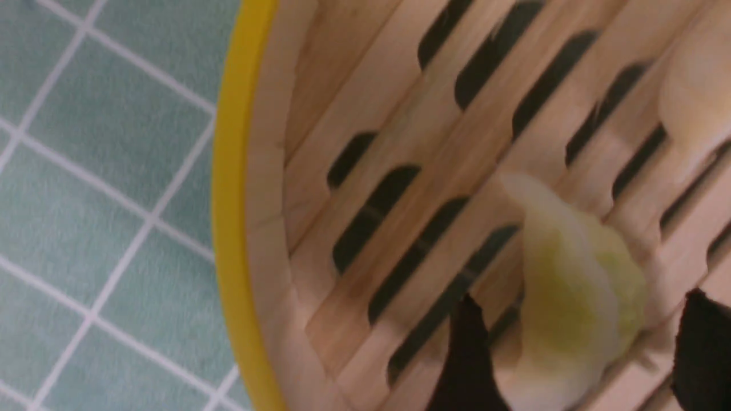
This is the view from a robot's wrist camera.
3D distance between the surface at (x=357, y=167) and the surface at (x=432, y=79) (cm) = 2.7
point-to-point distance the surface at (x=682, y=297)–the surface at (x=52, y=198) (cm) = 17.7
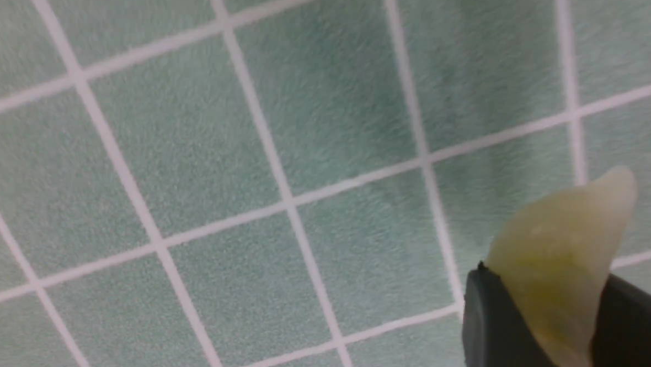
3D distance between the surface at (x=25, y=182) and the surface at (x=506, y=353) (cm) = 12.9
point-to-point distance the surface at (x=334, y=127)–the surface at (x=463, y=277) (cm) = 6.1
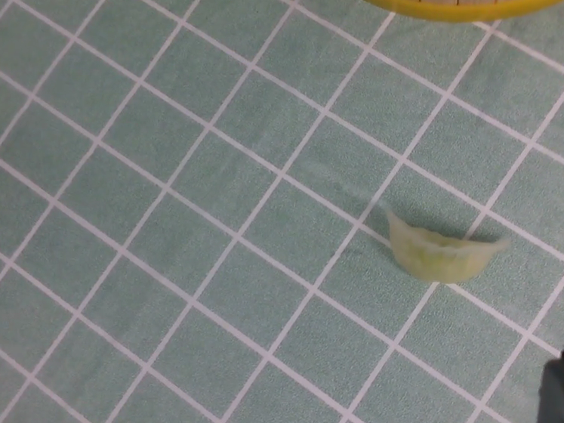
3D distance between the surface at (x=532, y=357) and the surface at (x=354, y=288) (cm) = 8.9
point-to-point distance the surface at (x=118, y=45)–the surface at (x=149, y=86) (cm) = 3.1
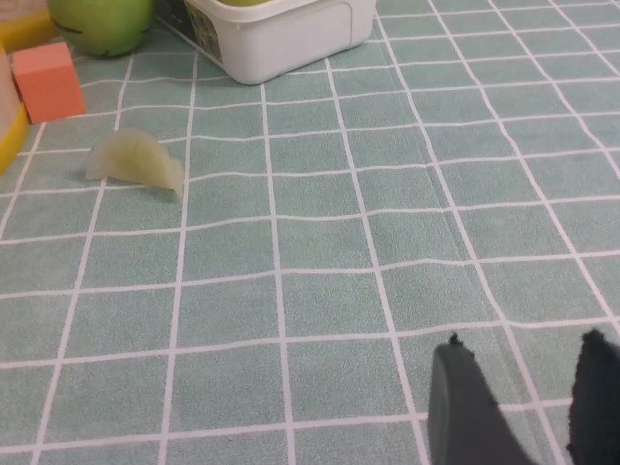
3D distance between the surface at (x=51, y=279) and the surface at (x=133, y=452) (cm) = 10.7
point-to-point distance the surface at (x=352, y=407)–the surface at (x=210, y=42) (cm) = 28.7
